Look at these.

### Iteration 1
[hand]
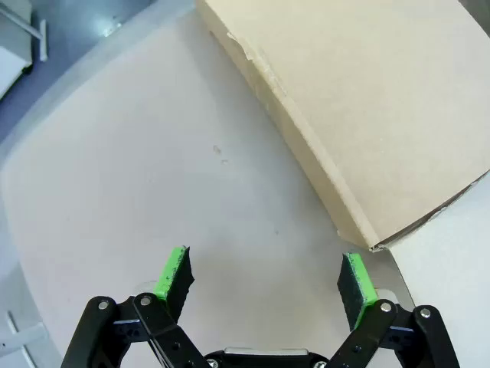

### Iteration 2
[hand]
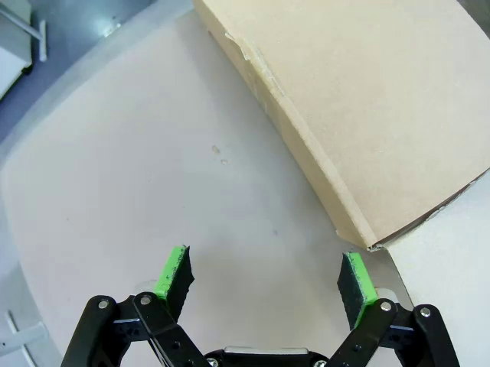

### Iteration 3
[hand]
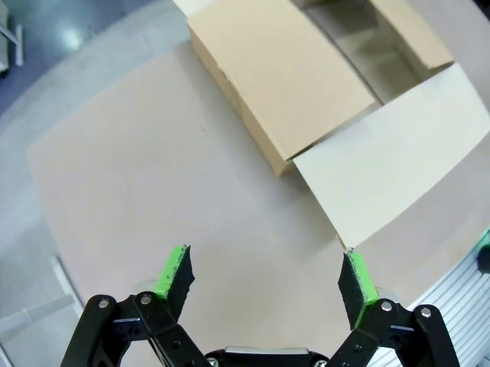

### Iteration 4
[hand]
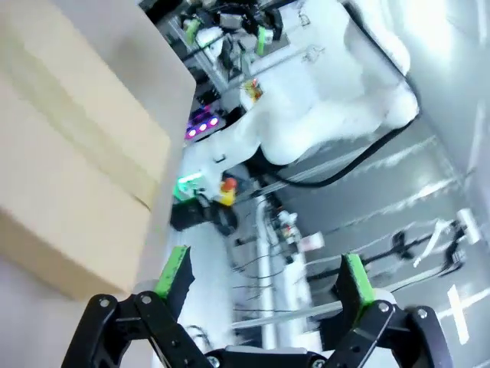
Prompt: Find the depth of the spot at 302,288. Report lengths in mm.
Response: around 1244 millimeters

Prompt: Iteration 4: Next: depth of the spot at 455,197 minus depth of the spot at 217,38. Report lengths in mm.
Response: around 727 millimeters

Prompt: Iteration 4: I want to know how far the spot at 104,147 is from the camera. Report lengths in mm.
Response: around 270 millimeters

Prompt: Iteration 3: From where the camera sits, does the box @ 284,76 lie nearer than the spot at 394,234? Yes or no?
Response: yes

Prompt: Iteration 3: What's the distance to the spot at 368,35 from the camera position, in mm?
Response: around 444 millimeters

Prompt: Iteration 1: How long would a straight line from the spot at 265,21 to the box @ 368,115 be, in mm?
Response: around 82 millimeters

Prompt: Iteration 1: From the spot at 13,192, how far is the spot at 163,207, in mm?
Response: around 259 millimeters

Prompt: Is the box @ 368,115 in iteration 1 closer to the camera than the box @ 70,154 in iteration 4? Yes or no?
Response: yes

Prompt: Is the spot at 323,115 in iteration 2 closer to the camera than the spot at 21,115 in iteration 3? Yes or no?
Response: yes

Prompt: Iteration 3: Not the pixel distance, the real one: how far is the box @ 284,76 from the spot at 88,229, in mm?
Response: around 374 millimeters

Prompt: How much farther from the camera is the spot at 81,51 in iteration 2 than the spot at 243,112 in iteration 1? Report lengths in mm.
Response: 1064 millimeters

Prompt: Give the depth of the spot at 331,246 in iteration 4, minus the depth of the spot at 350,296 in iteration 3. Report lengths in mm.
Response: 2572 millimeters

